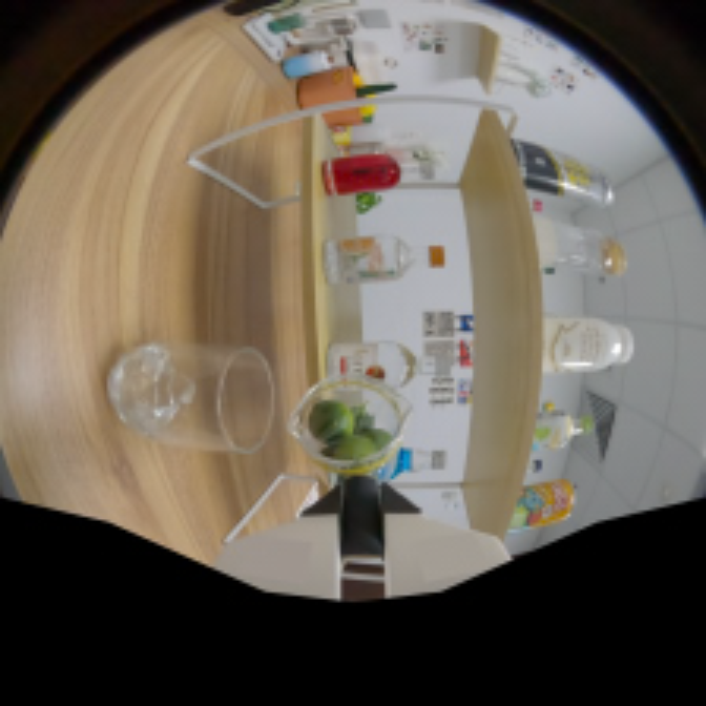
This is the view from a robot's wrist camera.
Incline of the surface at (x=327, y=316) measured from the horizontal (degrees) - 1 degree
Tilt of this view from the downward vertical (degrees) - 78 degrees
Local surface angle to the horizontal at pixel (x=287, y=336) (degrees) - 0 degrees
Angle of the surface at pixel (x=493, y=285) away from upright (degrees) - 90 degrees
